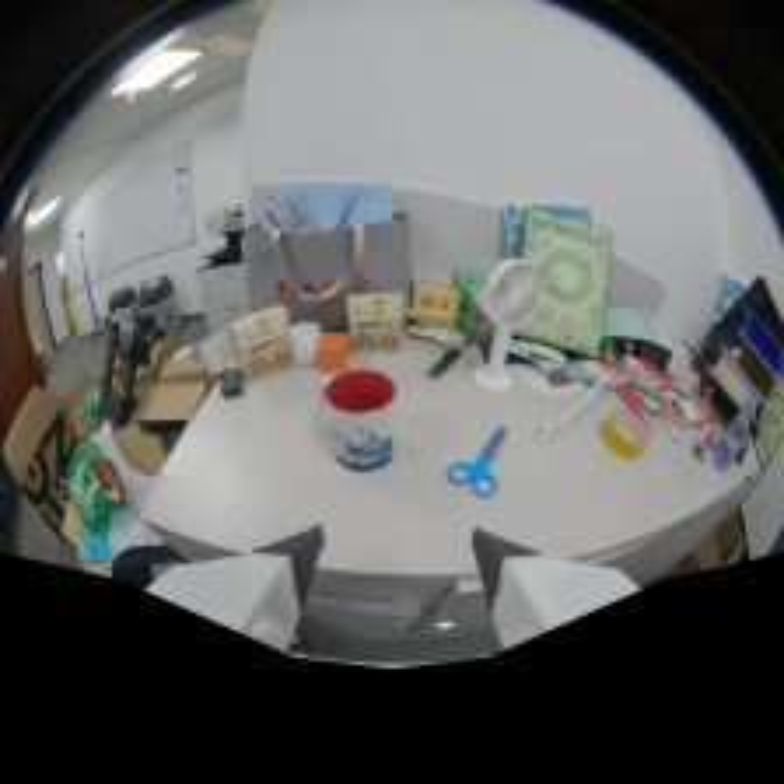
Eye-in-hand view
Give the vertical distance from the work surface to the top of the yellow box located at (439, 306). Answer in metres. 0.102
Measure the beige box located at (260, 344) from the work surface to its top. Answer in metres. 0.107
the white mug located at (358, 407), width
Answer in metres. 0.067
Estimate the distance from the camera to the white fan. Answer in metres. 0.400
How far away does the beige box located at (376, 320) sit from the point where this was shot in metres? 0.533
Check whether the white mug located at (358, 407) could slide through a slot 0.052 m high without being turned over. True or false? False
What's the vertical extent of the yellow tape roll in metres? 0.039
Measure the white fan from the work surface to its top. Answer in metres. 0.199
